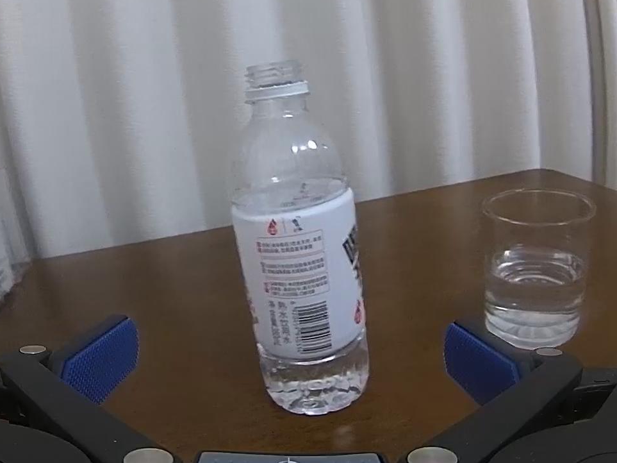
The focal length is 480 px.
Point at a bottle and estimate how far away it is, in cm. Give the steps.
Pixel: (295, 219)
Opposite edges: (237, 244), (356, 233)
Span in the image = sqrt((356 - 237)^2 + (244 - 233)^2) = 120 px
Physical span: about 5.6 cm
Depth = focal length * physical span / span in the image = 480 * 5.6 / 120 = 22.4 cm
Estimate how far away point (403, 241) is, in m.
0.474
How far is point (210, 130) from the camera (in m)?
0.597
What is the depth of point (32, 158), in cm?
52.4
